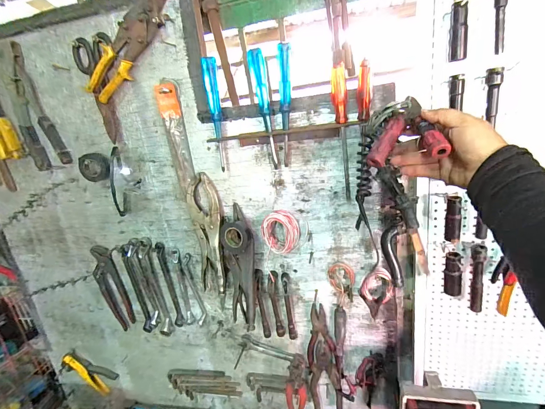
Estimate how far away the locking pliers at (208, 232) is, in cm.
61.8
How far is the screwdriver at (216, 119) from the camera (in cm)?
53.6
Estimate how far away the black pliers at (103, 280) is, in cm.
75.0
